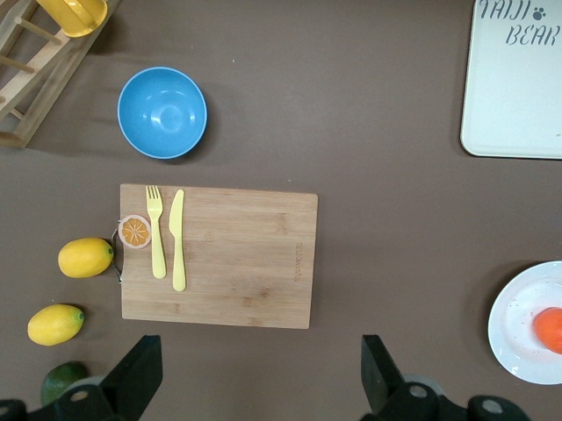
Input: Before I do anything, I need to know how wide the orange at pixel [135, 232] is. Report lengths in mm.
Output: 53
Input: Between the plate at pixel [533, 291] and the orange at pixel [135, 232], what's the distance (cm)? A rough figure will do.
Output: 70
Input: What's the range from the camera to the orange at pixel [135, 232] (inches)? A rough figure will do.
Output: 22
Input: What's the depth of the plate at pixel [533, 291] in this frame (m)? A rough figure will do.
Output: 0.60
